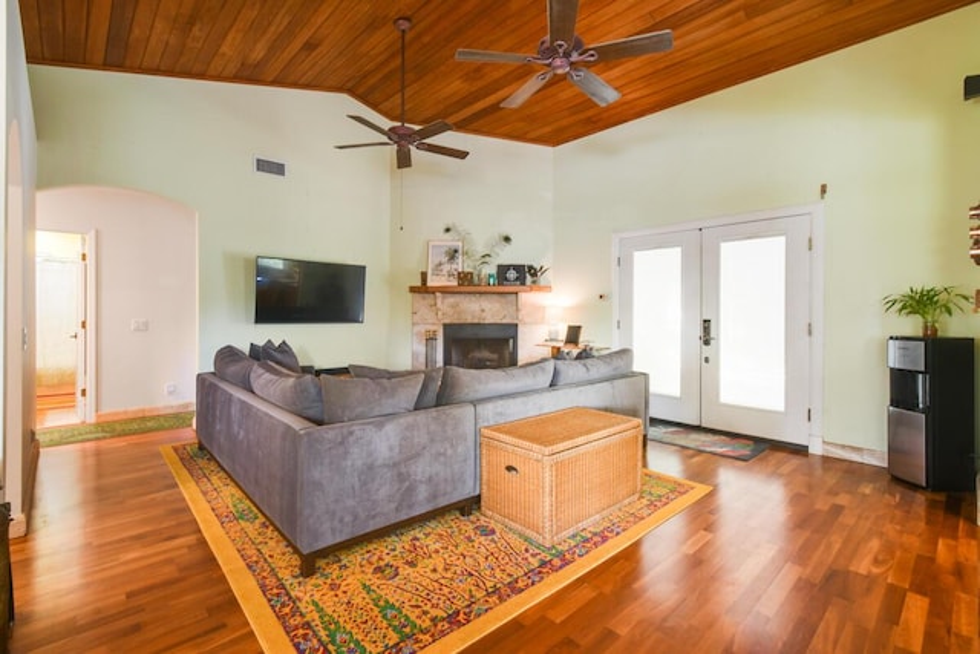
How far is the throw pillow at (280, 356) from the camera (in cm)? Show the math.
Edges: (260, 349), (301, 366)
Real size ≈ 35.1 cm
Apparent size = √((301 - 260)² + (366 - 349)²) = 44 px
Focal length ≈ 470 px
Depth = focal length × real size / apparent size = 470 × 35.1 / 44 = 374.9 cm
